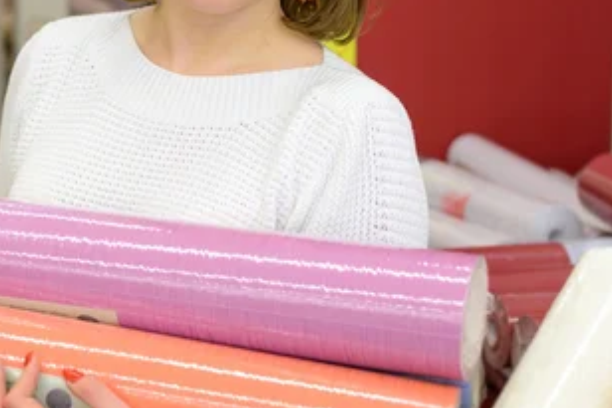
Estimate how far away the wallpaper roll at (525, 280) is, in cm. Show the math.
Endpoints: (489, 284), (567, 280)
Real size ≈ 10.5 cm
Apparent size = √((567 - 489)² + (284 - 280)²) = 78 px
Focal length ≈ 1560 px
Depth = focal length · real size / apparent size = 1560 · 10.5 / 78 = 210.0 cm
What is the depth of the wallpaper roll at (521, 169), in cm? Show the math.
Endpoints: (451, 143), (580, 202)
Real size ≈ 26.4 cm
Apparent size = √((580 - 451)² + (202 - 143)²) = 142 px
Depth = focal length · real size / apparent size = 1560 · 26.4 / 142 = 290.0 cm
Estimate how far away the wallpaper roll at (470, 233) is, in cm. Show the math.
Endpoints: (429, 214), (513, 243)
Real size ≈ 15.0 cm
Apparent size = √((513 - 429)² + (243 - 214)²) = 89 px
Depth = focal length · real size / apparent size = 1560 · 15.0 / 89 = 262.9 cm
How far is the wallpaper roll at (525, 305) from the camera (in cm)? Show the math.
Endpoints: (500, 297), (558, 294)
Real size ≈ 7.6 cm
Apparent size = √((558 - 500)² + (297 - 294)²) = 58 px
Depth = focal length · real size / apparent size = 1560 · 7.6 / 58 = 204.4 cm
